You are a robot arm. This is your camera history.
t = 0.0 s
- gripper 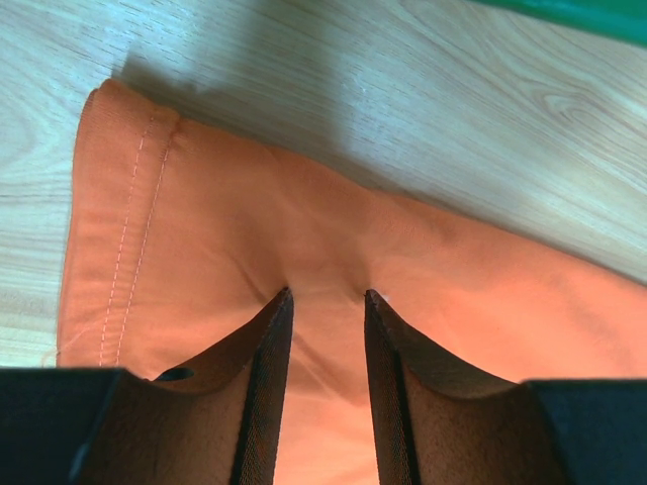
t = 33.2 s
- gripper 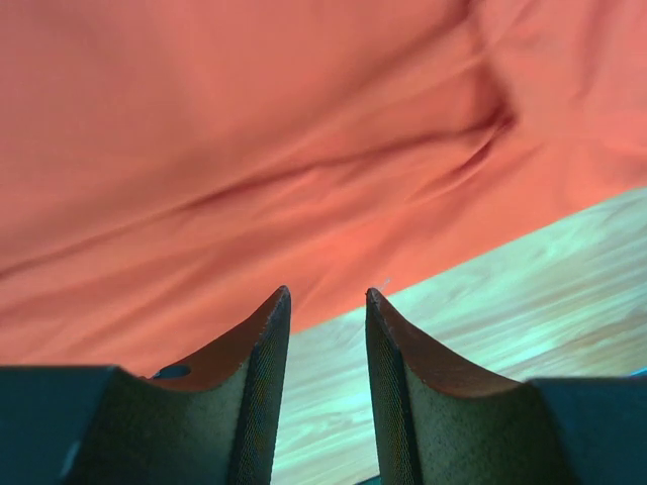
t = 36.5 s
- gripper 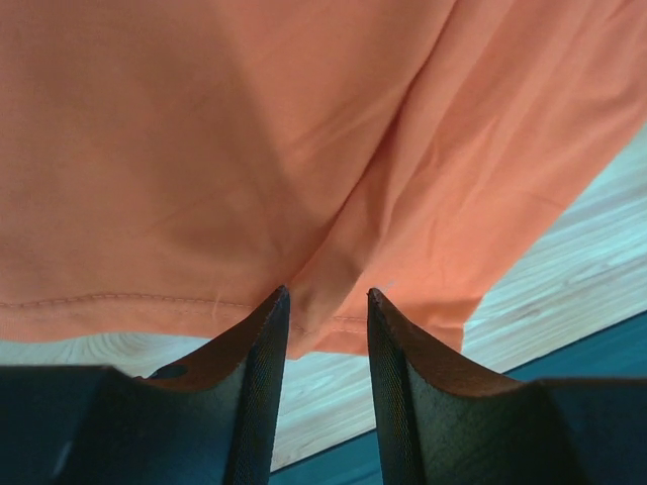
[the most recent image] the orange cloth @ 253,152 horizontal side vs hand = left
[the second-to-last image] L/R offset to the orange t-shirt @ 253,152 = left 4 cm
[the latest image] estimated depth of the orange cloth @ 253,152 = 13 cm
